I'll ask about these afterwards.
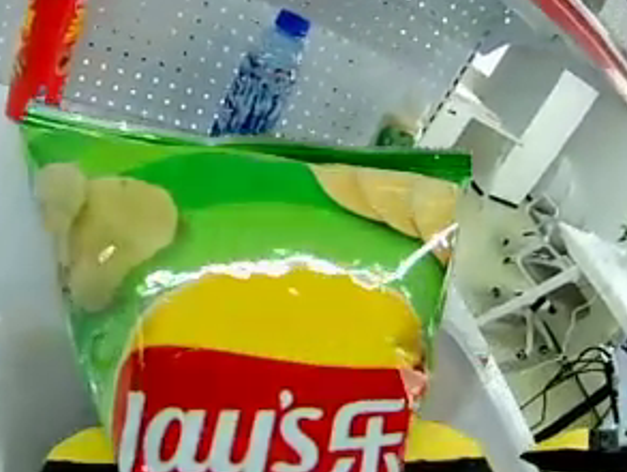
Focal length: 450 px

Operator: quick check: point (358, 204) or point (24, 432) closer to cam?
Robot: point (358, 204)
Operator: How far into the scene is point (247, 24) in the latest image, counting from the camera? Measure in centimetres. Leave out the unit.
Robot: 52.7
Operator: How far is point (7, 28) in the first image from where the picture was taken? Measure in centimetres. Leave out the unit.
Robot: 42.7
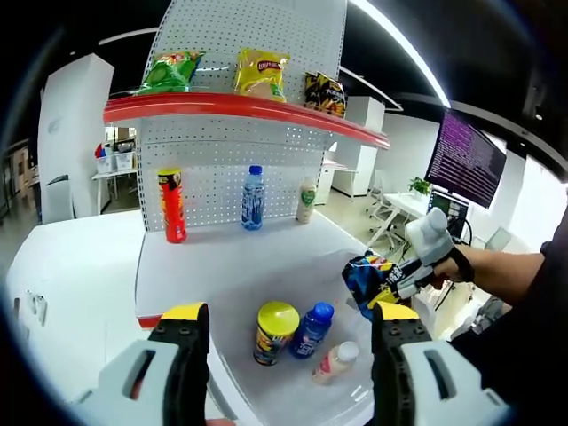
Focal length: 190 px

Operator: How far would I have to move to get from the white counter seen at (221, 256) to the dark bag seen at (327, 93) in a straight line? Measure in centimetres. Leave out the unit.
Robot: 59.9
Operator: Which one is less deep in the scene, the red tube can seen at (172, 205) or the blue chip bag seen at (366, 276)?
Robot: blue chip bag
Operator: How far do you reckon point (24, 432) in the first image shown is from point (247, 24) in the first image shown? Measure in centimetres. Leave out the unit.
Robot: 51.2
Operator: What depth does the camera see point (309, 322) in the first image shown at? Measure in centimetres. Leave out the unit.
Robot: 7.0
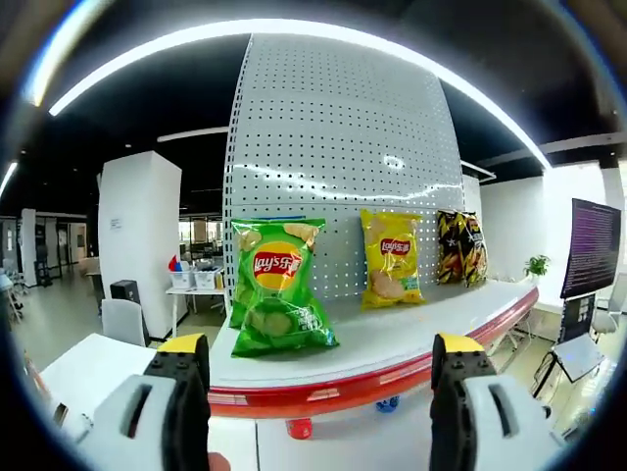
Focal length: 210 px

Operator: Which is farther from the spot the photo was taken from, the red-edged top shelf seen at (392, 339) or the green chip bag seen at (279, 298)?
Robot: red-edged top shelf
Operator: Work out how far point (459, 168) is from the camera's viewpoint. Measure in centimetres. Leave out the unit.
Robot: 55.3
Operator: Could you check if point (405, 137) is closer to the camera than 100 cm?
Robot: Yes
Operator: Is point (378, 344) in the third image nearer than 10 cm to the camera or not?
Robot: No
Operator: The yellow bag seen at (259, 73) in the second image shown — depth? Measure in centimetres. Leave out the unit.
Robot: 33.4
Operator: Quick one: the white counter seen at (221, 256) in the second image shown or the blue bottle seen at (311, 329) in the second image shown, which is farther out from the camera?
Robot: white counter
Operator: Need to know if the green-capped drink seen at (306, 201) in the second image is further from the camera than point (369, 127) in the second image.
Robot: No
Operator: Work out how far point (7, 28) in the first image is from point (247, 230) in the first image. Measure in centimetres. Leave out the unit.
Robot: 57.2
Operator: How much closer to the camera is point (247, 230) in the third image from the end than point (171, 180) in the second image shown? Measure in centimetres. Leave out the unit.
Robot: 32.9
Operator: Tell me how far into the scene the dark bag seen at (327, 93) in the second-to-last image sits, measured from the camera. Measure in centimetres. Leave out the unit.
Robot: 51.6
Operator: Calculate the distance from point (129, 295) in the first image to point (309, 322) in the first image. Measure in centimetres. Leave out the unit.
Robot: 2.9
